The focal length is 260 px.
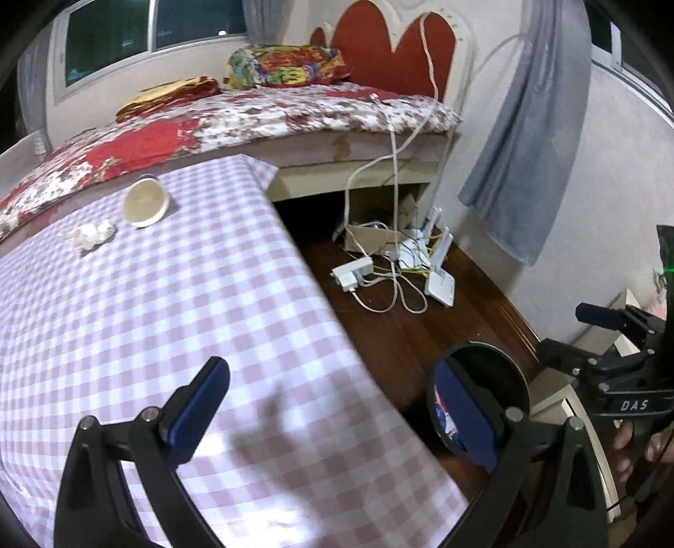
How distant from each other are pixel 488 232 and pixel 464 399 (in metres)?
0.67

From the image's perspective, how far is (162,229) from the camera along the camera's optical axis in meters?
0.29

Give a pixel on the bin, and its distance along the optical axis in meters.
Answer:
(480,347), 0.435 meters

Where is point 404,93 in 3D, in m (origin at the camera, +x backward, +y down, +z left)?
(-0.792, -0.784, -0.301)

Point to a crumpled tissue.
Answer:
(89, 234)

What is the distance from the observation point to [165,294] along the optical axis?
0.22 m

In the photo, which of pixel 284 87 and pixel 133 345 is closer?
pixel 133 345

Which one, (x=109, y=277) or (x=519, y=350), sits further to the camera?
(x=519, y=350)

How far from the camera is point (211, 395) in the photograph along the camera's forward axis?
0.09m

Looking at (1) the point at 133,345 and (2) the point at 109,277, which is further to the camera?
(2) the point at 109,277

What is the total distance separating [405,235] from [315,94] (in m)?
0.67

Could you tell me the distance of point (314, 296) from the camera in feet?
0.76

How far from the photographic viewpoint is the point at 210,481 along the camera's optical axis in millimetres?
126

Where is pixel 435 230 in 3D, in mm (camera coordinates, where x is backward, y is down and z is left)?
(-1002, -239, -446)

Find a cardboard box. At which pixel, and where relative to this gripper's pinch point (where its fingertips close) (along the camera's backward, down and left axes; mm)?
[367,238], offset (-748, -205, -130)

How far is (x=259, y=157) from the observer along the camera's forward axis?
527 millimetres

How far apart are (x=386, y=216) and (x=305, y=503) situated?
103.6 centimetres

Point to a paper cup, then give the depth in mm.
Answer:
(145, 203), 281 mm

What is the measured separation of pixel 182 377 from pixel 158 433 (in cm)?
13.1

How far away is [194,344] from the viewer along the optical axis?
190 mm

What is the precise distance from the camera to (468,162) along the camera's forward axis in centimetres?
73.7

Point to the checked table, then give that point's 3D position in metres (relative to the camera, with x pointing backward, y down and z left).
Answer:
(169, 316), at (-0.205, 0.027, 0.150)

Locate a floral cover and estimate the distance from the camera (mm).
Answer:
[295,114], 494 mm
